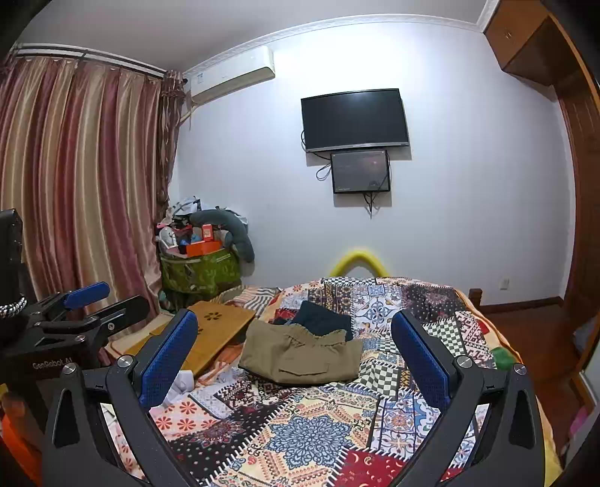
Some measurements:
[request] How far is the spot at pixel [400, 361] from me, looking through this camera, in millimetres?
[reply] 483 millimetres.
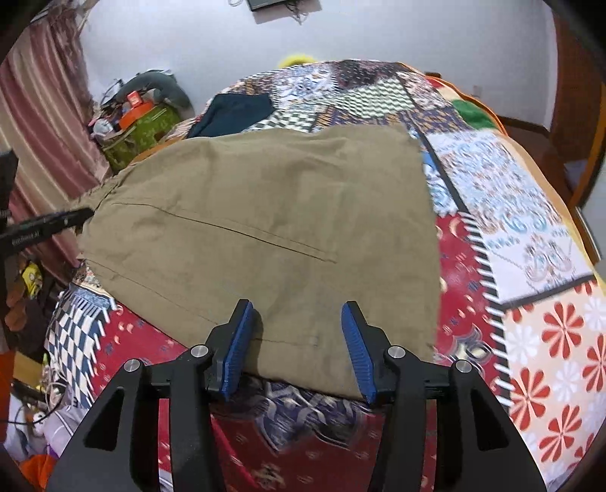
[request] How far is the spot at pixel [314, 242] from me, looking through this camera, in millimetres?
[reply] 153 millimetres.
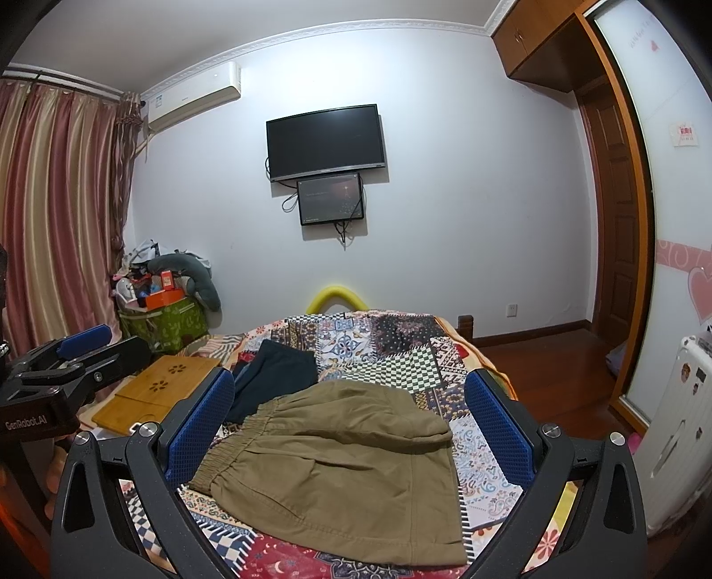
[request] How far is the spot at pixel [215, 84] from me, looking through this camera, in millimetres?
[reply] 1386 millimetres.
